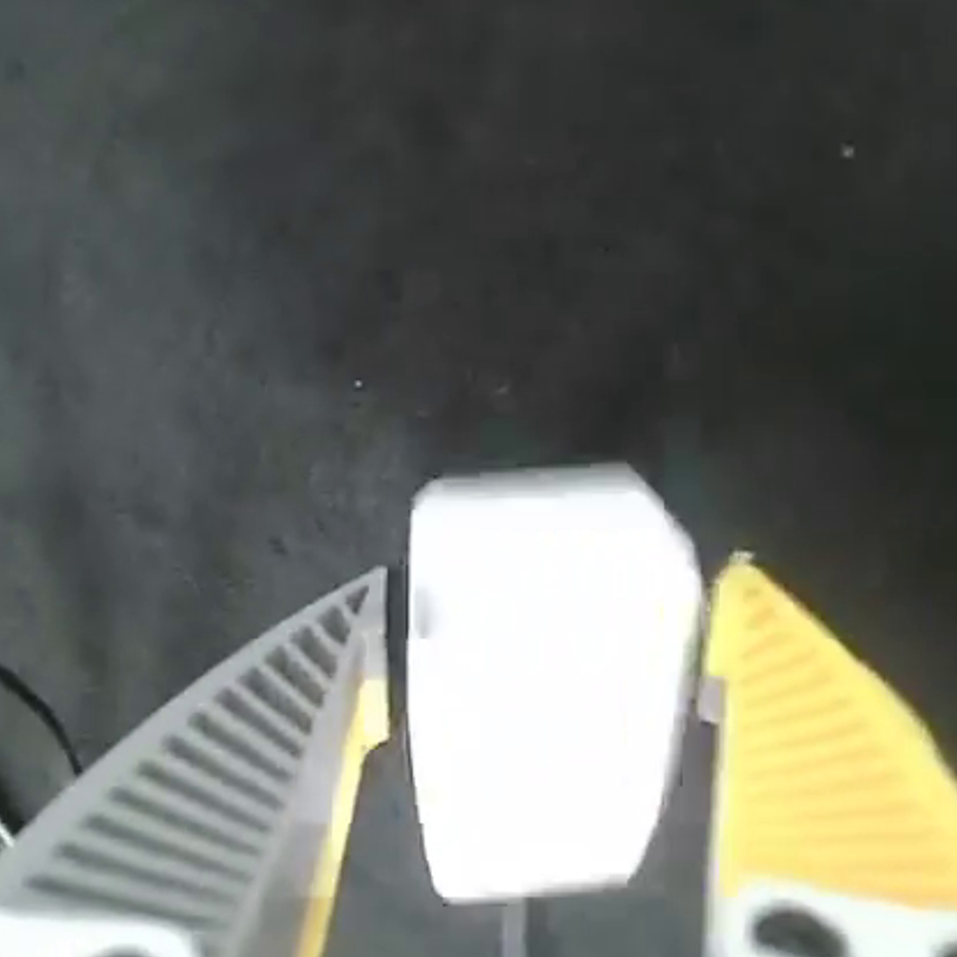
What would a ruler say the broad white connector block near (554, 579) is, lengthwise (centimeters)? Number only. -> 4.9
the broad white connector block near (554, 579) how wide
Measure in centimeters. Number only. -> 3.1
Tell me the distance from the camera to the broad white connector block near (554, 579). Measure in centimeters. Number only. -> 11.4
